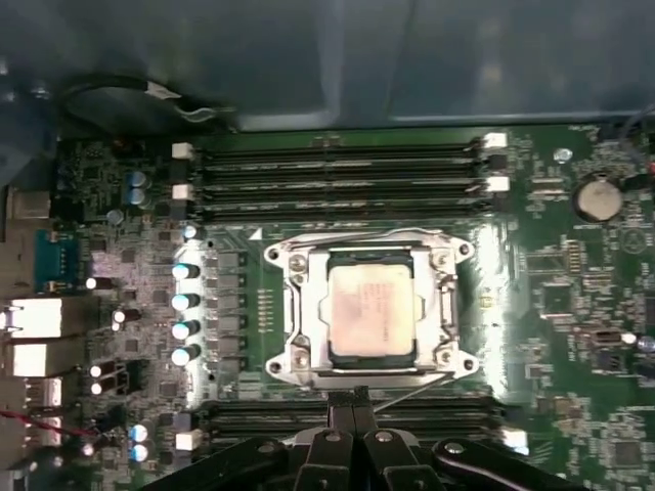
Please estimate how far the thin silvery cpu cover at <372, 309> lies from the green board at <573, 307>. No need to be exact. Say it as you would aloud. One hundred millimetres
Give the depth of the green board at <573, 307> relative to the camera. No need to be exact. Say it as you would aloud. One hundred ninety-eight millimetres
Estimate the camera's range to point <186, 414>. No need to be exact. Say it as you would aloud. One hundred eighty-one millimetres
